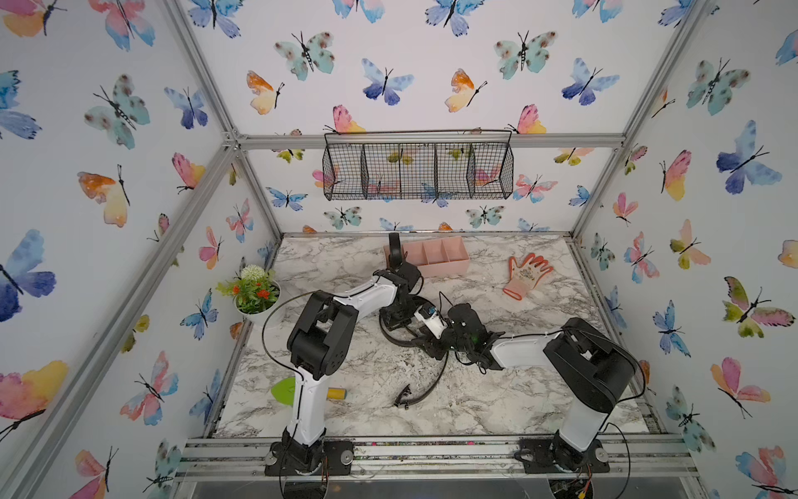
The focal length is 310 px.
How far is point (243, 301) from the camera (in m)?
0.84
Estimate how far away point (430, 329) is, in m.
0.81
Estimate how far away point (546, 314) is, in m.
1.01
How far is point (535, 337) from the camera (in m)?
0.58
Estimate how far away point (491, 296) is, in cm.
105.8
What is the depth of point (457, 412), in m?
0.82
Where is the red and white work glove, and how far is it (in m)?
(523, 277), 1.091 m
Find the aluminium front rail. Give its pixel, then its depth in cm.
(202, 458), 76.2 cm
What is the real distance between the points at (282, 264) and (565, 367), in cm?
98.6
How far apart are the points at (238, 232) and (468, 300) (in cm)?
79.0
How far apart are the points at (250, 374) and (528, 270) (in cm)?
93.6
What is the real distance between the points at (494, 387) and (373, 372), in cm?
34.0
